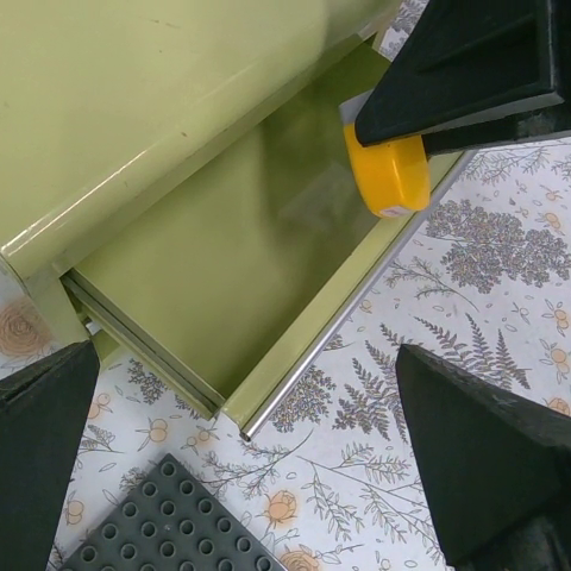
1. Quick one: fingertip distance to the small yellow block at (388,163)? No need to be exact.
4 inches.
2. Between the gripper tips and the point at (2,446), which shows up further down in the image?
The point at (2,446) is further down in the image.
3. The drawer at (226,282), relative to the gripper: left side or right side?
I'd say left.
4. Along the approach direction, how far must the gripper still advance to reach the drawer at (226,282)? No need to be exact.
About 4 inches, forward only.
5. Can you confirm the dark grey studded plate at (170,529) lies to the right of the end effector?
no
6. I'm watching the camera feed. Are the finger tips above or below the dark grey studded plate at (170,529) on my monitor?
In the picture, the finger tips are above the dark grey studded plate at (170,529).
